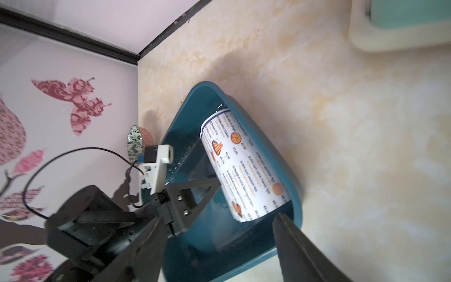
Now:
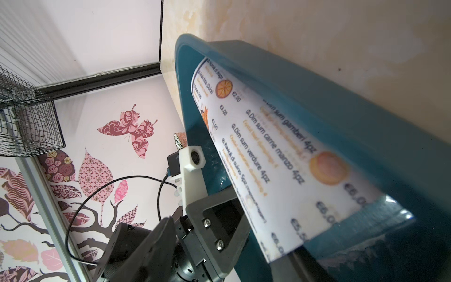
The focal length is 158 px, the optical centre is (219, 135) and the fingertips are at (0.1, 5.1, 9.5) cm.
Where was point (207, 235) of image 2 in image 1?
[179, 205]
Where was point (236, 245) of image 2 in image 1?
[197, 213]
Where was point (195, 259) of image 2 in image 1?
[166, 220]
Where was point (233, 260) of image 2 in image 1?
[193, 221]
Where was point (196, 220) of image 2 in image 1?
[173, 194]
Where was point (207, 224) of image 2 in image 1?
[180, 198]
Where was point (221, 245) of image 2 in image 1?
[187, 212]
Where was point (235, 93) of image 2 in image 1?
[243, 144]
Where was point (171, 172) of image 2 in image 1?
[145, 159]
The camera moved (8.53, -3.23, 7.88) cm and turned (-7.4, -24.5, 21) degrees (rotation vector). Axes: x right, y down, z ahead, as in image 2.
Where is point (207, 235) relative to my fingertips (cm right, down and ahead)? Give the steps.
In image 1: (179, 205)
Lens distortion: small
With the camera's turn undone = (179, 205) rotated by (7.4, 24.5, -21) degrees = (270, 180)
Disparity in x = 270 - 207 = 63 px
Pixels from centre = 270 - 219 = 51 px
Depth = (focal length * move right - pixels from centre * move ahead) / disparity = (158 * 8.53 - 51 * 7.88) / 63 = (1347.74 - 401.88) / 63 = 945.86 / 63 = 15.0 cm
Right of the camera: about -1.1 cm
Down from the camera: about 8.8 cm
Offset = (right, down, depth) - fingertips = (-1.1, 8.8, 15.0) - (0.1, 5.1, 9.5) = (-1.2, 3.7, 5.5) cm
Would closing now pinch that exact spot? no
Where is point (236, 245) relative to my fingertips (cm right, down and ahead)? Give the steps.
In image 1: (197, 213)
Lens distortion: small
With the camera's turn undone = (197, 213) rotated by (7.4, 24.5, -21) degrees = (291, 184)
Disparity in y = 184 - 245 = -61 px
Pixels from centre = 184 - 135 = 49 px
Depth = (focal length * move down - pixels from centre * move ahead) / disparity = (158 * (-3.23) - 49 * 7.88) / (-61) = (-510.34 - 386.12) / (-61) = -896.46 / (-61) = 14.7 cm
Right of the camera: about 1.6 cm
Down from the camera: about 9.6 cm
Offset = (right, down, depth) - fingertips = (1.6, 9.6, 14.7) - (0.1, 5.1, 9.5) = (1.5, 4.5, 5.2) cm
Would closing now pinch that exact spot? no
